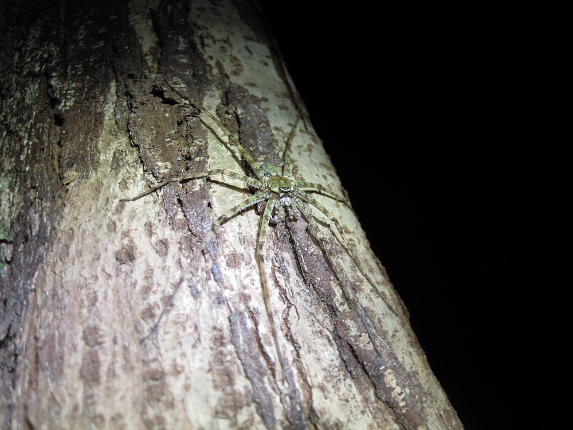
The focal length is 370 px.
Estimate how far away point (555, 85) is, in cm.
16.2
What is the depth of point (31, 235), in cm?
10.3
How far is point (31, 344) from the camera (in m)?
0.090
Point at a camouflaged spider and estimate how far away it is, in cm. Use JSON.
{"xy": [273, 211], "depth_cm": 11.8}
